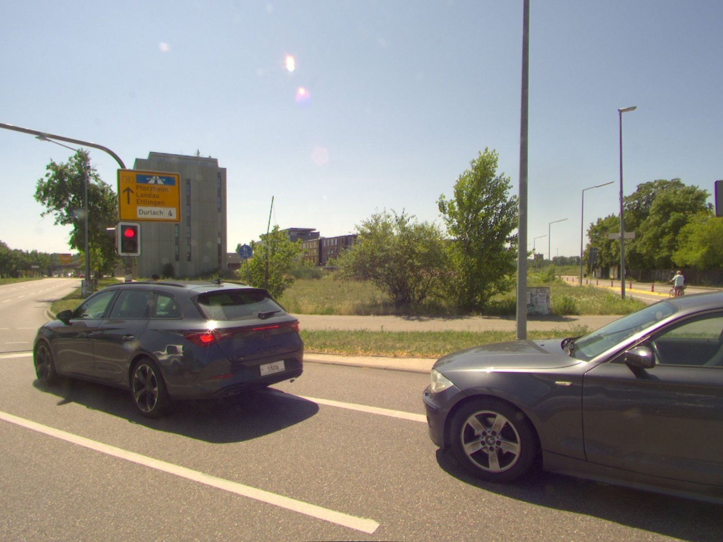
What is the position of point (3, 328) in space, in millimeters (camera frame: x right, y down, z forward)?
(-11243, 1725, 13718)

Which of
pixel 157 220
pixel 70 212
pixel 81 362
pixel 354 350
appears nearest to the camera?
pixel 81 362

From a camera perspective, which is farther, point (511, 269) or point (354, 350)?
point (511, 269)

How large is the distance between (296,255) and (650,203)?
68.2 metres

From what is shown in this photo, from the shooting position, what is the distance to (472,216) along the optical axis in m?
17.9

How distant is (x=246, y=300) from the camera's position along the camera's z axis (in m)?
5.23

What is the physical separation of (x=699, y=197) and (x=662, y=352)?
223 feet

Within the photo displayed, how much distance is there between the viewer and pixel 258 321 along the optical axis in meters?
4.92

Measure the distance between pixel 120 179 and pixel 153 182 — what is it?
907 mm

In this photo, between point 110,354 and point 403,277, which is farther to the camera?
point 403,277

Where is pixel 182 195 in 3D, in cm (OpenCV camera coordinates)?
(-554, -226, 1370)

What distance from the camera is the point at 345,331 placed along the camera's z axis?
38.6 feet

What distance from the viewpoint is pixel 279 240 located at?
20.8 metres

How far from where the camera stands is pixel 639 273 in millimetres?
74708

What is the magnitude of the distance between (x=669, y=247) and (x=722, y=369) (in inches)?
2567

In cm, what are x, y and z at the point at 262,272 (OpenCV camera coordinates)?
(-469, 8, 2099)

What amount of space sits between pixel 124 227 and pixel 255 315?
3565cm

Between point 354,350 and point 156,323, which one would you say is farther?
point 354,350

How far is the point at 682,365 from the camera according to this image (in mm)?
4026

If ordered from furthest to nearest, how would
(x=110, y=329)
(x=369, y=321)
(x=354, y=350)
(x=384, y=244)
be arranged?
1. (x=384, y=244)
2. (x=369, y=321)
3. (x=354, y=350)
4. (x=110, y=329)

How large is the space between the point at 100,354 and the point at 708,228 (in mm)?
59538

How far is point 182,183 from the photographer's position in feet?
45.2

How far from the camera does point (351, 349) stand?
8.59 meters
